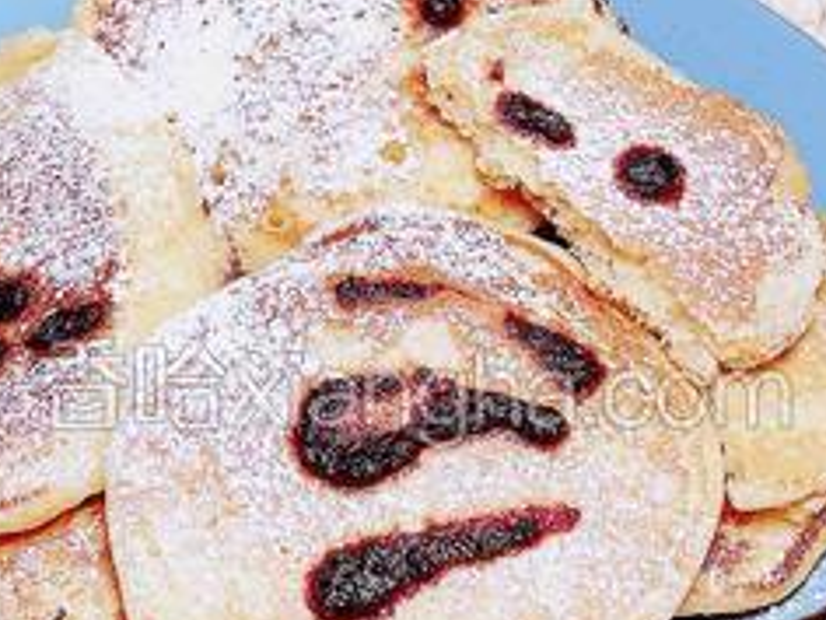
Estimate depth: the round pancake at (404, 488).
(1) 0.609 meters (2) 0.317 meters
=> 1
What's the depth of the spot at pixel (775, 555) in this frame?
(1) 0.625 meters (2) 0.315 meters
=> 1
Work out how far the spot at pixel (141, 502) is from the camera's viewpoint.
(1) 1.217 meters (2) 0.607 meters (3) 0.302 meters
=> 2
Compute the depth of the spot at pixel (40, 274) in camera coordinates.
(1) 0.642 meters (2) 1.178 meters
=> 1
